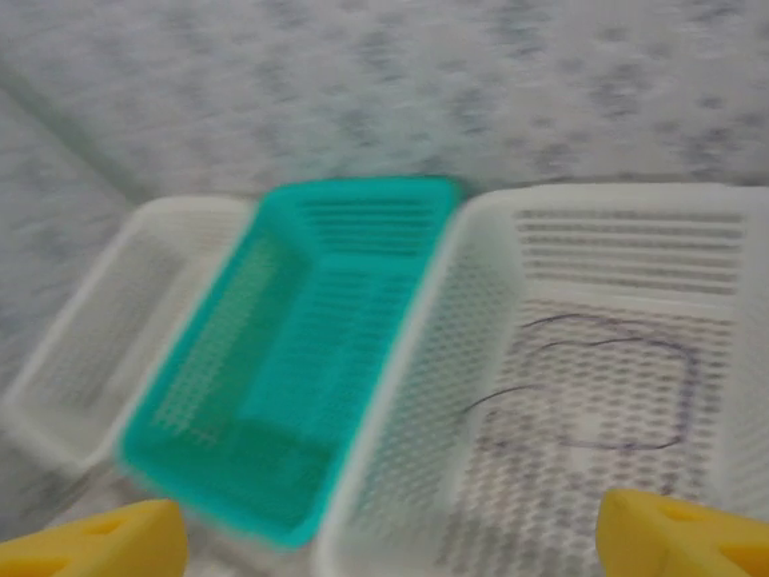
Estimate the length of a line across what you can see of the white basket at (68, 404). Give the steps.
Physical size ≈ 36.1 cm
Edge pixels: (38, 456), (195, 196)
Size in pixels = √((195 − 38)² + (456 − 196)²) = 304 px
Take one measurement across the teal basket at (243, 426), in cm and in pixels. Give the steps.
Physical size ≈ 35.5 cm
Edge pixels: (206, 514), (352, 179)
Size in pixels = √((352 − 206)² + (514 − 179)²) = 365 px
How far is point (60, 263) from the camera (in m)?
0.702
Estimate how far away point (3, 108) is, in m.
0.630
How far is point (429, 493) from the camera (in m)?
0.426
